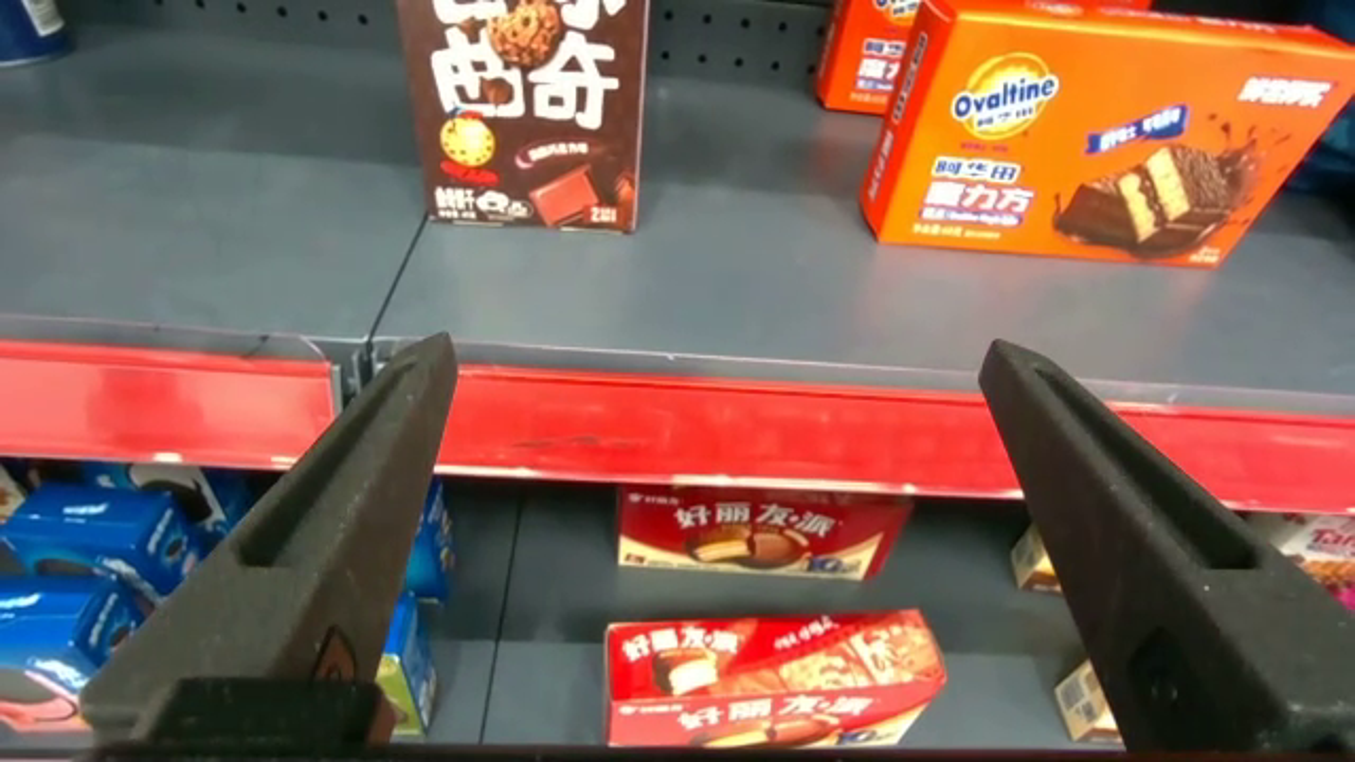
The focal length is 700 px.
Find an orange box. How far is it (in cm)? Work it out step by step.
Position in the image: (1101, 128)
Edge pixels: (885, 117), (1309, 149)
Apparent span = sqrt((1309 - 885)^2 + (149 - 117)^2) = 425 px
Real span ≈ 18.1 cm
Depth = focal length * real span / apparent span = 700 * 18.1 / 425 = 29.8 cm
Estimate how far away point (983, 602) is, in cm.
66.3
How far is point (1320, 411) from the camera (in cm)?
27.5
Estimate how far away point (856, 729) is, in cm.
50.3
